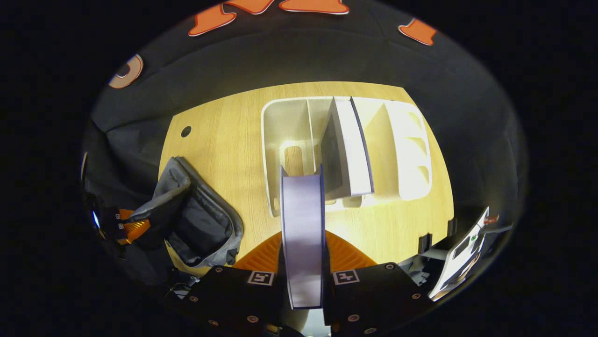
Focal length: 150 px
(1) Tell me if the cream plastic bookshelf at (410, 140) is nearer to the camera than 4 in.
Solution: no
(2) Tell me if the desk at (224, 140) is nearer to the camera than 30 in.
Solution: yes
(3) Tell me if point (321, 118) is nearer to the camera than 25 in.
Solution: yes
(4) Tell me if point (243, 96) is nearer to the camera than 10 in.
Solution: no
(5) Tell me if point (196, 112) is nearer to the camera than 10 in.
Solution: no
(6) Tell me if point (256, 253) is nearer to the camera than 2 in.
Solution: no
